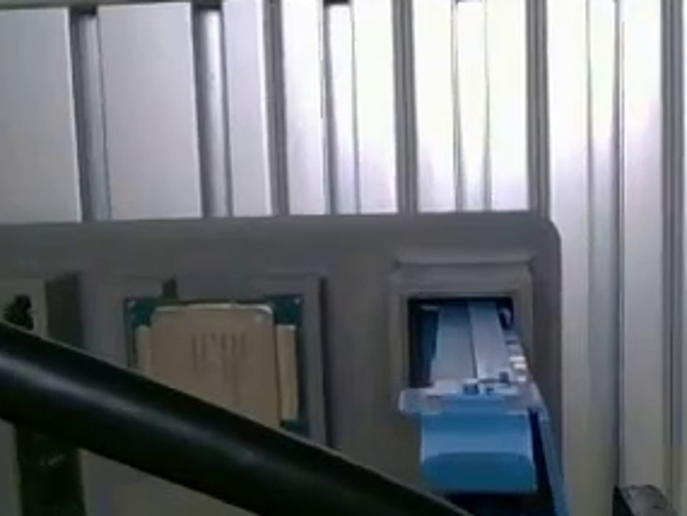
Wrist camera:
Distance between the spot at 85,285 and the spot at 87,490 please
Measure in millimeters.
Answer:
Approximately 68mm.
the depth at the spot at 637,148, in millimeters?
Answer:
Approximately 280mm.
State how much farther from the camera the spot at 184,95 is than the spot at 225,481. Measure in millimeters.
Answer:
Approximately 224mm.
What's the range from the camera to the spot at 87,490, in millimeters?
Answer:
Approximately 314mm.
